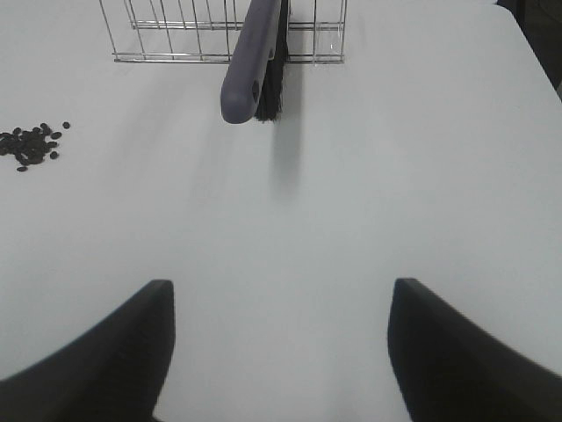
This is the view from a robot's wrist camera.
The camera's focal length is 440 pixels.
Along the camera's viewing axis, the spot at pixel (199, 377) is 0.33 metres out.
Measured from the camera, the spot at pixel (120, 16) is 0.64 metres away.
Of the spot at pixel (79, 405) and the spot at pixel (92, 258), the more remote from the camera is the spot at pixel (92, 258).
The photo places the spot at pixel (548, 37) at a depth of 1.95 metres.
